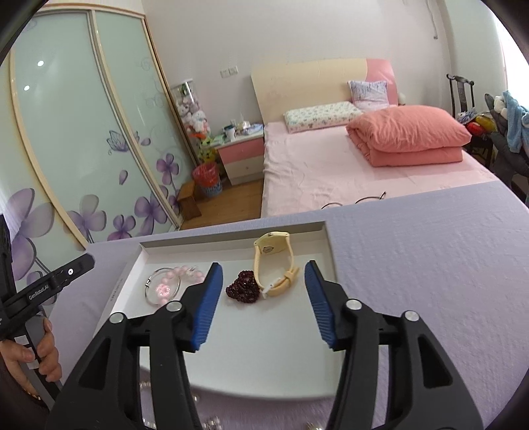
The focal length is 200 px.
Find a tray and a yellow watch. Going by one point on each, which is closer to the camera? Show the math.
Tray: at (265, 348), depth: about 17.9 cm
Yellow watch: at (274, 242), depth: about 26.1 cm
Depths: 17.9 < 26.1
Closer: tray
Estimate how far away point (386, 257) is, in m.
0.22
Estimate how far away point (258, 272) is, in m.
0.24
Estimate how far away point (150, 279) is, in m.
0.29
